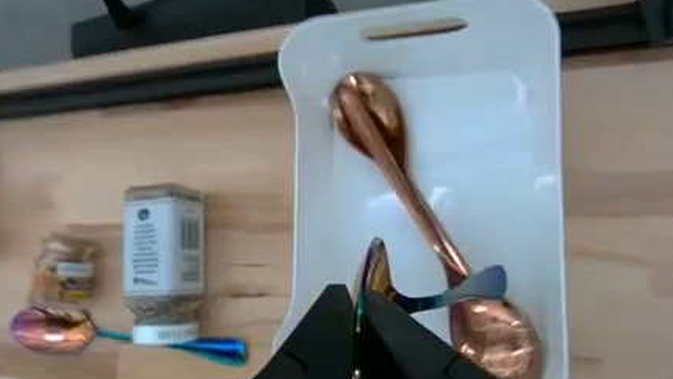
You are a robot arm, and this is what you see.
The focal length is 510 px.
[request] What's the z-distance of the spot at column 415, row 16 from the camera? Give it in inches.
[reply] approx. 10.7 in
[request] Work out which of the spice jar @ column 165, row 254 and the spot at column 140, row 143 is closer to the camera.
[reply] the spice jar @ column 165, row 254
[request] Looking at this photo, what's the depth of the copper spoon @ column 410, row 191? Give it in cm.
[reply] approx. 30.7 cm
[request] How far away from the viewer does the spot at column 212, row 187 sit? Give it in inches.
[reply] approx. 14.7 in
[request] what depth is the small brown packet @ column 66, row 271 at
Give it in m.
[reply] approx. 0.364 m
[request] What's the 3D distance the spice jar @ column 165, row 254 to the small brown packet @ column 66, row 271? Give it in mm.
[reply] approx. 97 mm
